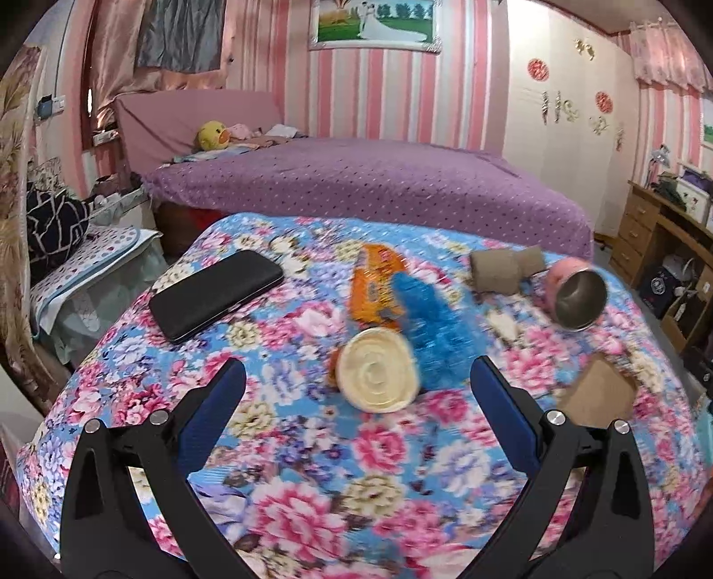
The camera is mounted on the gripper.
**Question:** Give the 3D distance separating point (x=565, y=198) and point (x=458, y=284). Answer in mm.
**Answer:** About 1051 millimeters.

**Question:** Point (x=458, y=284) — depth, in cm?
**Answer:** Looks like 30.5 centimeters.

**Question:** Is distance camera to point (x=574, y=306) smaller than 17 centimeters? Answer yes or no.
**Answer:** No.

